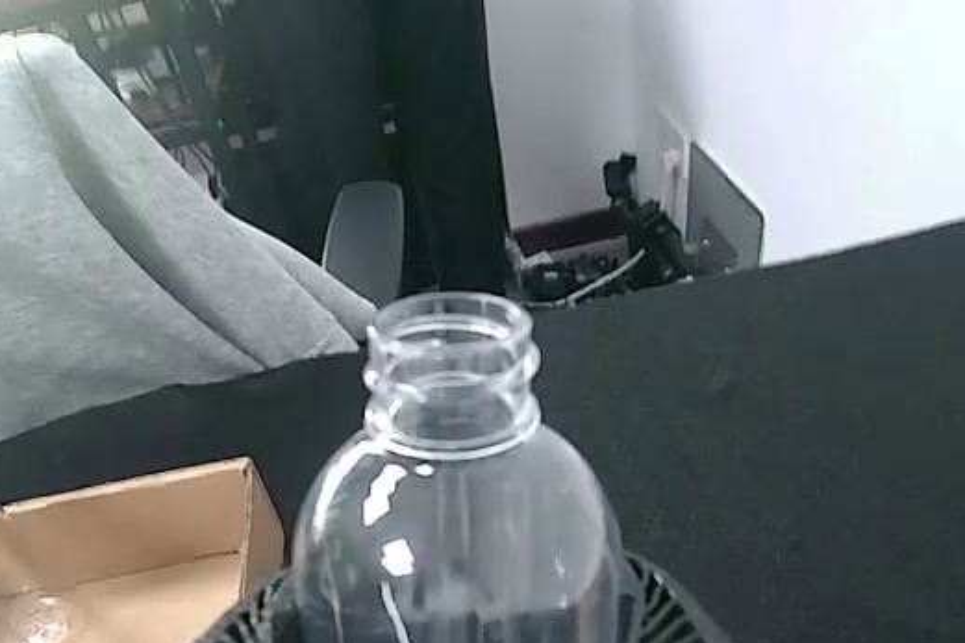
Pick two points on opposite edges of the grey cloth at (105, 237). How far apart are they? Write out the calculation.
Actual size ≈ 18.2 cm
Opposite edges: (56, 39), (144, 390)
Apparent size = √((144 − 56)² + (390 − 39)²) = 362 px
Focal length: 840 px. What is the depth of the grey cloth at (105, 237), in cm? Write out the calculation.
Depth = focal length × actual size ÷ apparent size = 840 × 18.2 ÷ 362 = 42.2 cm
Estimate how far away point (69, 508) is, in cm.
36.0
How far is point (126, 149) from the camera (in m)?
0.38
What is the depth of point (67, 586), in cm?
38.6
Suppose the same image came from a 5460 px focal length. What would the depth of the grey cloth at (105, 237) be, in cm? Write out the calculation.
Depth = focal length × actual size ÷ apparent size = 5460 × 18.2 ÷ 362 = 274.5 cm
